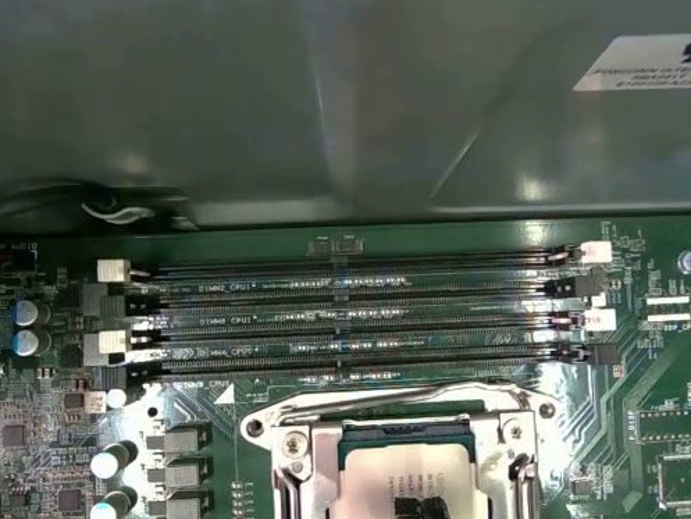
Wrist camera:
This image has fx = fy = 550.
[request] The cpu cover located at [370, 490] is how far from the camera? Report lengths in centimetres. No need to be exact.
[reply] 16 centimetres
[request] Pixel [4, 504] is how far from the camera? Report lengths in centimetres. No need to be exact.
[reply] 17 centimetres
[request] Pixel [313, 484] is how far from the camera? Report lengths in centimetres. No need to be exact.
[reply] 17 centimetres
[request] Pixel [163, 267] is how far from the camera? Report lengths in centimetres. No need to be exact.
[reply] 18 centimetres
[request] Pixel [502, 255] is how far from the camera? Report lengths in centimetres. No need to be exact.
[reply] 18 centimetres
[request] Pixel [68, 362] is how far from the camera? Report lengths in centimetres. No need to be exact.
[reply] 18 centimetres
